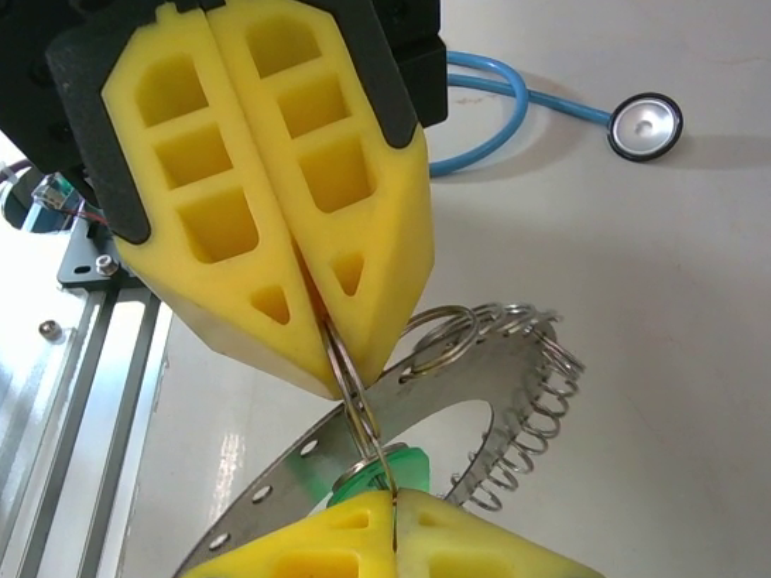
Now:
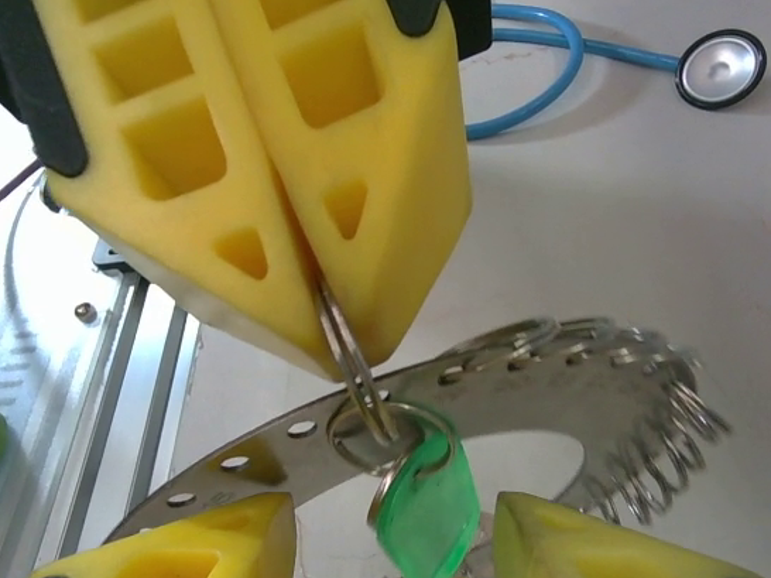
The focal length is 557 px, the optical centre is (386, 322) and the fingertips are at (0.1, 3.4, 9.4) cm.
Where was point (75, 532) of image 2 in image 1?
[39, 545]
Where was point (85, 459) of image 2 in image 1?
[49, 474]
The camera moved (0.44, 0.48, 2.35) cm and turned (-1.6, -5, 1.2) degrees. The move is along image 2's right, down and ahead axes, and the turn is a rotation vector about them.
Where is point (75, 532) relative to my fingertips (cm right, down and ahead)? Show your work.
In image 1: (39, 545)
Lens distortion: small
Corrected for the turn = (39, 545) rotated by (1.6, 5, -1.2) degrees = (111, 523)
Shift in x = 111 - 75 = 36 px
Pixels from centre = 111 - 386 = -275 px
Depth = (focal length × move right - pixels from centre × move ahead) / shift = (557 × 0.44 - (-275) × 2.35) / 36 = (245.08 - (-646.25)) / 36 = 891.33 / 36 = 24.8 cm
Right of the camera ≈ -14.0 cm
Down from the camera ≈ 9.5 cm
Offset = (right, down, depth) - fingertips = (-14.0, 9.5, 24.8) - (0.1, 3.4, 9.4) = (-14.1, 6.1, 15.4) cm
Would the fingertips close on that exact spot? no
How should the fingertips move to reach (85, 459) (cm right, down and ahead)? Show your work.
In image 1: (49, 474)
Lens distortion: small
Corrected for the turn = (49, 474) rotated by (1.6, 5, -1.2) degrees = (117, 457)
Shift in x = 117 - 85 = 32 px
Pixels from centre = 117 - 386 = -269 px
Depth = (focal length × move right - pixels from centre × move ahead) / shift = (557 × 0.44 - (-269) × 2.35) / 32 = (245.08 - (-632.15)) / 32 = 877.23 / 32 = 27.4 cm
Right of the camera ≈ -15.0 cm
Down from the camera ≈ 6.8 cm
Offset = (right, down, depth) - fingertips = (-15.0, 6.8, 27.4) - (0.1, 3.4, 9.4) = (-15.1, 3.4, 18.0) cm
Would the fingertips close on that exact spot? no
